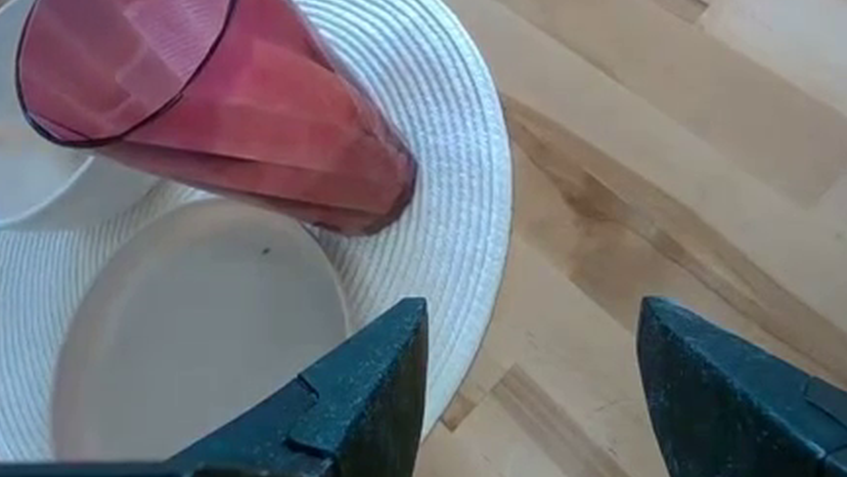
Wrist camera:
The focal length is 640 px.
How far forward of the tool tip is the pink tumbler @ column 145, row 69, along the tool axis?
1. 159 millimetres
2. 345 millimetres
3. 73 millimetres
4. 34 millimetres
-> 1
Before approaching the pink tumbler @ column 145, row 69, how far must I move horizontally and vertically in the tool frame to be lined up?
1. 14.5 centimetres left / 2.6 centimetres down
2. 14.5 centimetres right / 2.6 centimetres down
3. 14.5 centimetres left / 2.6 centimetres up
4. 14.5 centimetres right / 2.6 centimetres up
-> 3
